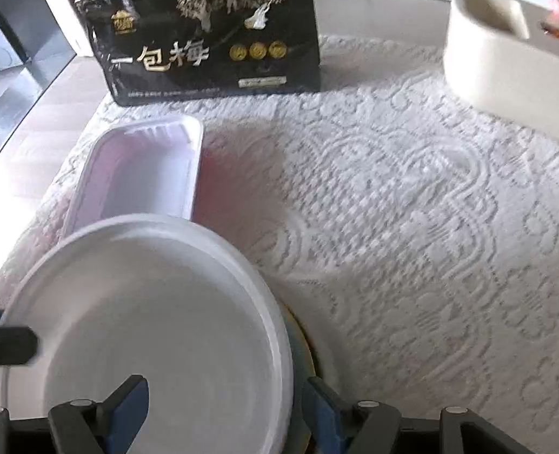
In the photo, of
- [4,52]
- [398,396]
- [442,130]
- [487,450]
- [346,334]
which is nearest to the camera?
[487,450]

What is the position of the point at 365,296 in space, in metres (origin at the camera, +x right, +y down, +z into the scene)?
(0.063, 0.049, 0.287)

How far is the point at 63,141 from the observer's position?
1.082 metres

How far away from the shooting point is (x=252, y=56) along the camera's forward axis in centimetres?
37.9

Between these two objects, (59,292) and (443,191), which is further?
(443,191)

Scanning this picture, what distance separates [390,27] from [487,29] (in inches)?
41.66

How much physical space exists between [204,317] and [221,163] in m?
0.233

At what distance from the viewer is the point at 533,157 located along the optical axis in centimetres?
34.4

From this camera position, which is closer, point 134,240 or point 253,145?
point 134,240

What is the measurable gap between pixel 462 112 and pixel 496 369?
0.853ft

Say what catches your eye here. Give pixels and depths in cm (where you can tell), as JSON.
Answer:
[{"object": "white bowl", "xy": [165, 351], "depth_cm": 16.3}, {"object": "beige container", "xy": [543, 75]}, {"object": "black snack bag", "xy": [208, 54], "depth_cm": 38.0}]

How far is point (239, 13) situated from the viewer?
352 mm

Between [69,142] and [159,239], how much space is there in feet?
3.627

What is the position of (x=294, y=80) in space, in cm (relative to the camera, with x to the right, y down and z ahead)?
(1.9, -15.1, 39.5)

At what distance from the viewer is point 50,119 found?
1.169 metres

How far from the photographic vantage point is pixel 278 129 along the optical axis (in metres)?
0.388

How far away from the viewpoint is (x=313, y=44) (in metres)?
0.365

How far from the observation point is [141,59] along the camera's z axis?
383mm
